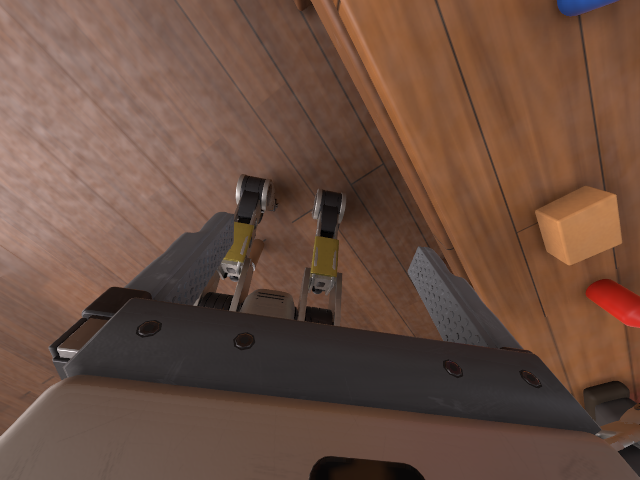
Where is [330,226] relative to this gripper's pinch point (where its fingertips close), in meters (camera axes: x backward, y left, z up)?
(-0.570, -0.027, 0.042)

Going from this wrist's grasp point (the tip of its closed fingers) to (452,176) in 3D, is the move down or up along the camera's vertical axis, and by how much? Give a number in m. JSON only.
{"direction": "up", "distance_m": 0.104}

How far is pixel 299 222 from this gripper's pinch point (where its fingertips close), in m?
1.178

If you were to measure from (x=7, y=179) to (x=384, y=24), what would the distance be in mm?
1851

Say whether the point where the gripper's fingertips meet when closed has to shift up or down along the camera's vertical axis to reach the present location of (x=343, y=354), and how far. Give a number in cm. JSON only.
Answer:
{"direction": "down", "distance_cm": 2.4}

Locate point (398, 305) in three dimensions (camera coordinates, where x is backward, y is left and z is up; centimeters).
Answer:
(-159.1, -50.2, -41.9)

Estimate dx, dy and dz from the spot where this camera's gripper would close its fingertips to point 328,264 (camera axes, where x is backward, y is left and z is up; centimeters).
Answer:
(-49.8, -1.9, -6.1)

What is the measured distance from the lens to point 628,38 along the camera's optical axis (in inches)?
12.39

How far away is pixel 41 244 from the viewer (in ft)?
4.565

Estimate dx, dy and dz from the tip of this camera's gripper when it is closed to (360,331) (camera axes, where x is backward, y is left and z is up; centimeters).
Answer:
(8.7, -0.7, -2.1)

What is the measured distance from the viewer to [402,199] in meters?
1.259

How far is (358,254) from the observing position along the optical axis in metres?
1.413

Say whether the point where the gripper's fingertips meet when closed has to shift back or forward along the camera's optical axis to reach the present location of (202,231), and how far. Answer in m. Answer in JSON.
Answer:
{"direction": "back", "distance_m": 0.034}

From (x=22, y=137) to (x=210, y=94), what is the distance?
90.5 cm

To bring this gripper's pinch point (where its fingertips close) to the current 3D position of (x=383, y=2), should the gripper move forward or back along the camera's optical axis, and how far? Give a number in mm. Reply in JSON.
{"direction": "forward", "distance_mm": 147}

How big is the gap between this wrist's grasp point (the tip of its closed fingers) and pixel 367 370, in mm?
101

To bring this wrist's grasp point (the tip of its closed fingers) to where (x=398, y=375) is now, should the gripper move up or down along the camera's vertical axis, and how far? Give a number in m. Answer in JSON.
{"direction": "down", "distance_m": 0.028}

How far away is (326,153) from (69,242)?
150.1cm

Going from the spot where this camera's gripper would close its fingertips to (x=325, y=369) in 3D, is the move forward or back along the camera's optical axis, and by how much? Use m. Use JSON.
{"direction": "back", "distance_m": 0.099}

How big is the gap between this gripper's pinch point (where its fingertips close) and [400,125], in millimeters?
297
